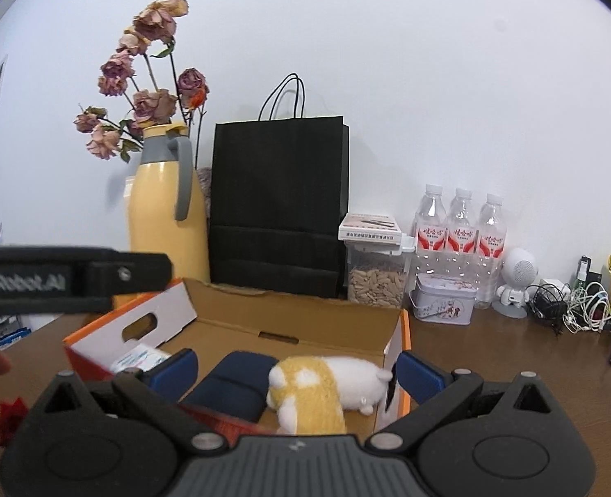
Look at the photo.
Query: Give me the direct distance from the yellow-and-white plush toy at (318,386) to the open cardboard box at (318,311). [inches]
Result: 6.0
Query: Give me the direct distance from the white packet at (140,359) to the surface at (277,484). [inches]
Result: 11.6
Query: Give me the direct distance from the dark blue pouch at (236,384) to the surface at (526,368). [inches]
Result: 15.5
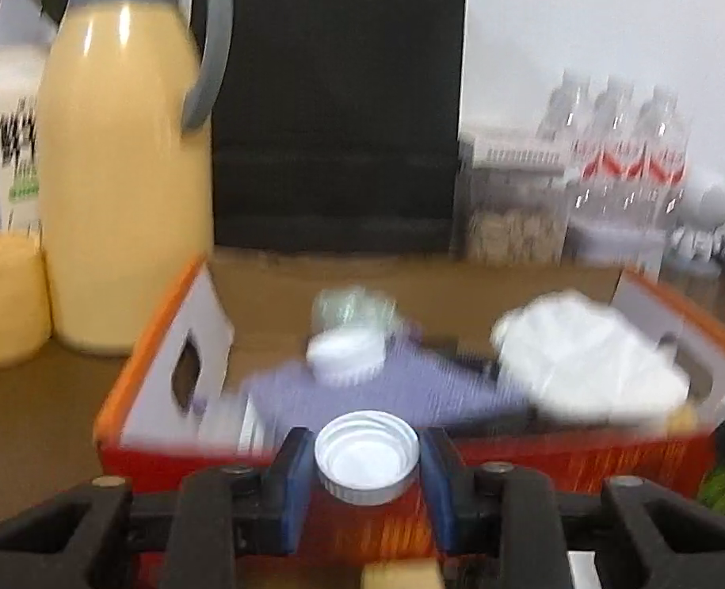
Query: Give me the direct distance from the surface at (253,132) to the surface at (556,225). [inches]
Result: 12.0
Query: Give me the direct distance from the surface at (137,376) to the surface at (28,361). [inches]
Result: 8.1
Query: Give me the direct distance from the surface at (352,566) to the surface at (608,257). [inches]
Result: 18.1
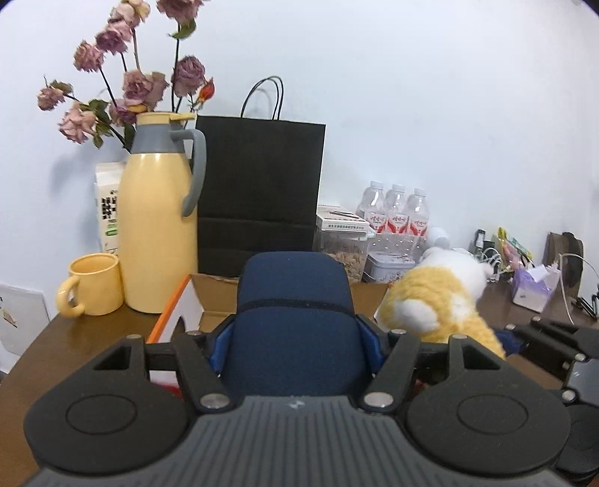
Query: Give me the direct distance from the navy padded case at (295,299) to the open cardboard box at (219,296). [inches]
Result: 12.3
Query: Give me the direct distance from the surface at (325,383) to the surface at (263,101). [inches]
Result: 24.1
Query: Give me the direct distance from the surface at (337,206) to the surface at (230,297). [inches]
Result: 14.5
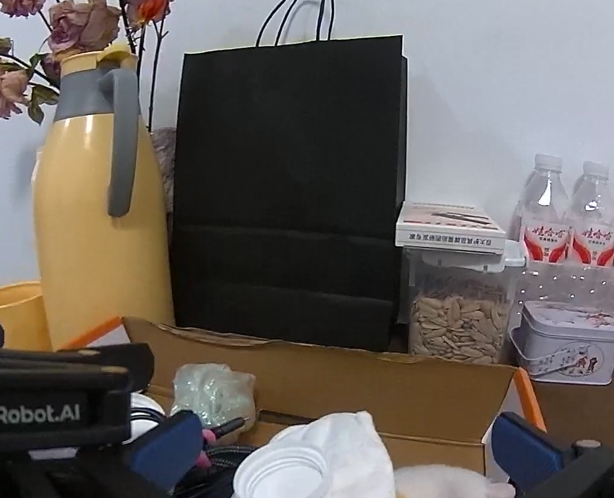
Query: Give me the direct distance from the flat box at (450,232) to the surface at (452,178). [inches]
Result: 6.6
Query: Give me the direct distance from the surface at (48,426) to the surface at (325,284). [inches]
Result: 15.2
Query: Give me the direct distance from the surface at (89,35) to the surface at (513,58). [inches]
Result: 18.7
